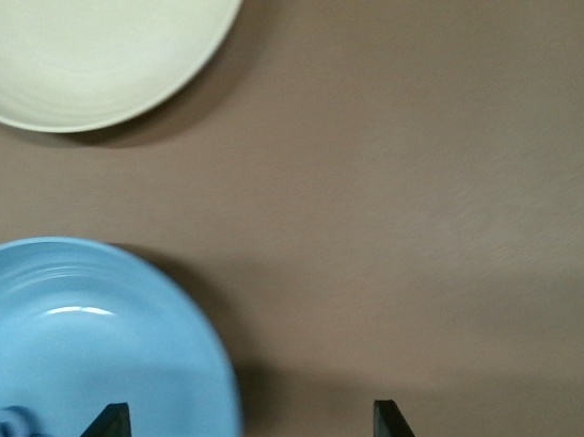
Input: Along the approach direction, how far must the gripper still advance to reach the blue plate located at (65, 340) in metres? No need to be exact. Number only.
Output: 0.07
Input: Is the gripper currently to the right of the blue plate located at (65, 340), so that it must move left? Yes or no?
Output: yes
